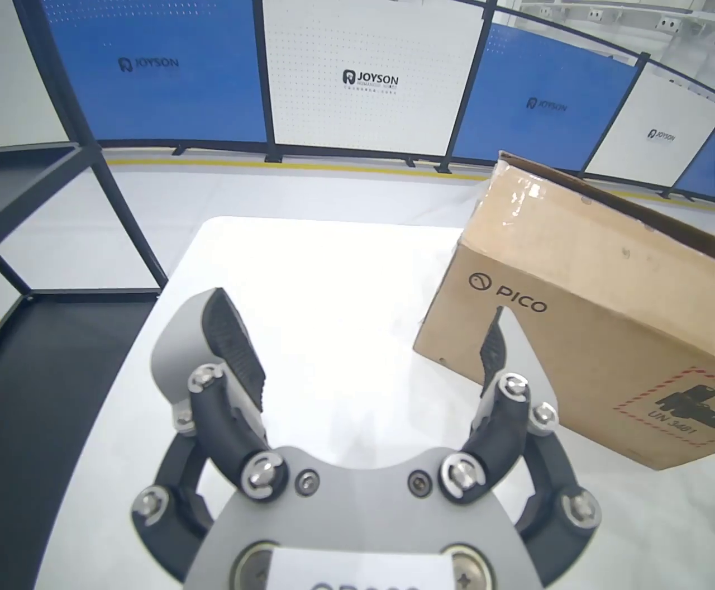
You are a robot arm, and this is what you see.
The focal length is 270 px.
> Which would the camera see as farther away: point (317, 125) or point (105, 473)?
Point (317, 125)
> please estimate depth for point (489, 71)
Approx. 1.96 m
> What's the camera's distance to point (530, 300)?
Approx. 0.21 m
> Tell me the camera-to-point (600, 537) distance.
Approx. 0.22 m
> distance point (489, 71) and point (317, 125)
Approx. 1.40 m
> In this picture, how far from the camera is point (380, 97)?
Approx. 2.01 m
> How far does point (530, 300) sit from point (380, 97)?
Approx. 2.36 m
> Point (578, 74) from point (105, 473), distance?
Approx. 3.31 m
